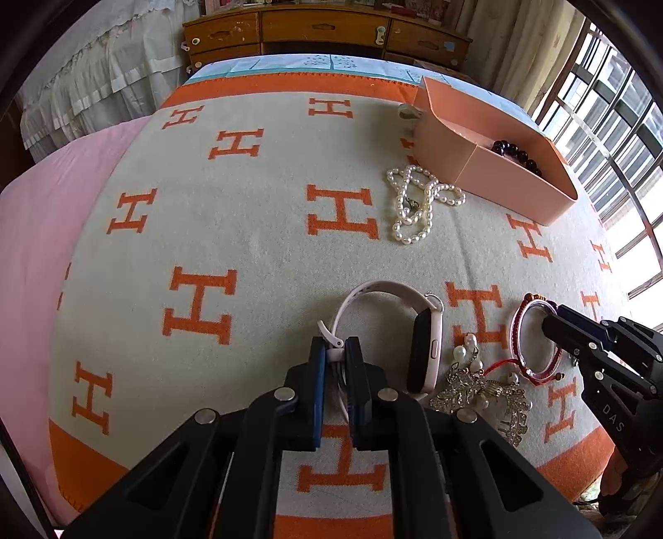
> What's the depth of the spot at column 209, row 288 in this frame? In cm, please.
13.9 cm.
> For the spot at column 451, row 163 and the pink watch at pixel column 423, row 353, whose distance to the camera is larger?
The spot at column 451, row 163.
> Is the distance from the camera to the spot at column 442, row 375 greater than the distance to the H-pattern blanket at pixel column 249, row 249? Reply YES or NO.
NO.
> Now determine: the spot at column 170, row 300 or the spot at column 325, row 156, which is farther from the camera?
The spot at column 325, row 156.
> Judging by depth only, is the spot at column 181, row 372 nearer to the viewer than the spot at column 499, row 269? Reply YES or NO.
YES.
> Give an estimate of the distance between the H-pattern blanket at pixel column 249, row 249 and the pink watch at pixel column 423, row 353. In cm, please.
11.5 cm.
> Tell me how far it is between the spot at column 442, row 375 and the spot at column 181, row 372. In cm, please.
14.7 cm.
